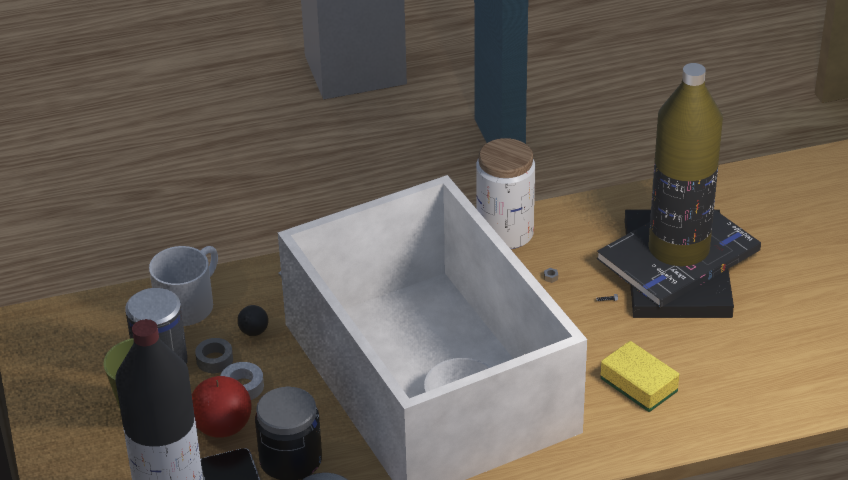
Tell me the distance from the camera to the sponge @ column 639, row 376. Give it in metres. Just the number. 2.65
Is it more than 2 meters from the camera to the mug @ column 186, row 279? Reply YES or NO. YES
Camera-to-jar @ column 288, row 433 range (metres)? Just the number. 2.50
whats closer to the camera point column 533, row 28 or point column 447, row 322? point column 447, row 322
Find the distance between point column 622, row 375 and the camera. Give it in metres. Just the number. 2.65
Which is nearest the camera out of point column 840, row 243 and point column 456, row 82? point column 840, row 243
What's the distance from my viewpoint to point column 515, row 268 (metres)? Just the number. 2.61
